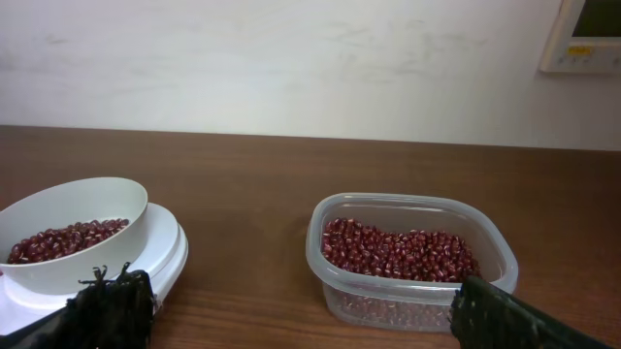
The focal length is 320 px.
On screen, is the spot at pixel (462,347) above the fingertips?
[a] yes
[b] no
[b] no
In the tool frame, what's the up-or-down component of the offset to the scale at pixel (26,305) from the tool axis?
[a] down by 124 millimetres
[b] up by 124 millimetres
[a] down by 124 millimetres
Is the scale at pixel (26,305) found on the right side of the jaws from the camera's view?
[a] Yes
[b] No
[b] No
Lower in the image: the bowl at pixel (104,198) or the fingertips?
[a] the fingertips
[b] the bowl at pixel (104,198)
[a] the fingertips
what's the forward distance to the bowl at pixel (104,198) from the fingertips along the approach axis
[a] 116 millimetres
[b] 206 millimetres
[b] 206 millimetres
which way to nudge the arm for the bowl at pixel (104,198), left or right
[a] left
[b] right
[a] left
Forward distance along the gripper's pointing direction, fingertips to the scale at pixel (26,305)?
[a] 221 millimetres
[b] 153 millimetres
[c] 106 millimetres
[c] 106 millimetres
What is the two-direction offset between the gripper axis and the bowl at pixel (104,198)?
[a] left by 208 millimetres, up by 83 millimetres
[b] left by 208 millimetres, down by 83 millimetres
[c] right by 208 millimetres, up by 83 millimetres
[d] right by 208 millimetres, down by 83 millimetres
[b] left by 208 millimetres, down by 83 millimetres
